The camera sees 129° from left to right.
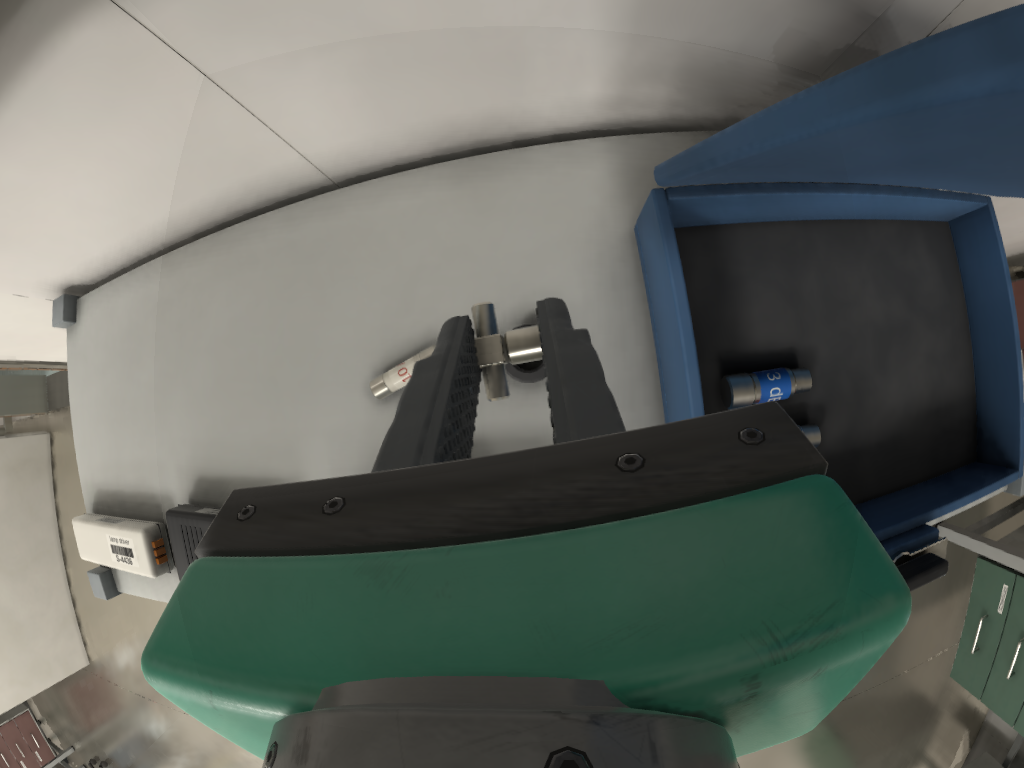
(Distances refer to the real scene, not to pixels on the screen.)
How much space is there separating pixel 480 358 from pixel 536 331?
0.081 ft

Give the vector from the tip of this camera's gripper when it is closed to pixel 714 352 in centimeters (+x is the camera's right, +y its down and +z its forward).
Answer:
(12.8, 0.1, 8.0)

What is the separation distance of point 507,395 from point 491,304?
1.47 inches

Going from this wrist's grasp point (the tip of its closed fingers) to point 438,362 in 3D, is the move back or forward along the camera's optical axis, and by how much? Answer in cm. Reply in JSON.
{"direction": "back", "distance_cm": 4.2}

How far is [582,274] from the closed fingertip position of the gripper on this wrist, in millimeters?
122

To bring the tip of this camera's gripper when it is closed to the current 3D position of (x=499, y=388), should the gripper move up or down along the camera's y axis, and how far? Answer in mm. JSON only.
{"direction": "down", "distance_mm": 22}

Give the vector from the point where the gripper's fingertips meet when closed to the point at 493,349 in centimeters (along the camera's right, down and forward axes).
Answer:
(-0.6, 0.7, -0.5)

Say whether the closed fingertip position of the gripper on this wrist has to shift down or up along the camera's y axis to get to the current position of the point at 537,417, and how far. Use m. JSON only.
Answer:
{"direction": "down", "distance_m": 0.042}

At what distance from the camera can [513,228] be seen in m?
0.29

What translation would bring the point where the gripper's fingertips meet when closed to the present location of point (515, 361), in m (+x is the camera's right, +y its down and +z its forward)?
(0.003, 0.011, -0.004)

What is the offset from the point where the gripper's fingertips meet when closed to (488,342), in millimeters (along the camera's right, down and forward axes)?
(-8, 4, -5)

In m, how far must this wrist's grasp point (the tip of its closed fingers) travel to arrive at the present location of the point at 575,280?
0.12

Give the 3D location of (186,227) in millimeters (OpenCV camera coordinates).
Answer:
(-287, -138, 314)

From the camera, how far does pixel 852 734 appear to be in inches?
38.62

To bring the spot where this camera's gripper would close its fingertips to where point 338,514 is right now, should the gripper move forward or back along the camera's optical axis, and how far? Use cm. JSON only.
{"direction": "back", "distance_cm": 11.4}

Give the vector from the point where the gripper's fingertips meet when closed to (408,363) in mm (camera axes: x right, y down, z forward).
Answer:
(-64, 7, 99)

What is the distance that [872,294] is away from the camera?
251 mm

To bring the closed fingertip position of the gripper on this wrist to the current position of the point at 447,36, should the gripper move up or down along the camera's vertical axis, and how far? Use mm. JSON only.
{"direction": "up", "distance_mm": 154}

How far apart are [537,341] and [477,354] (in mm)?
24

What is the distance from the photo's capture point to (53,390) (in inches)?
51.11
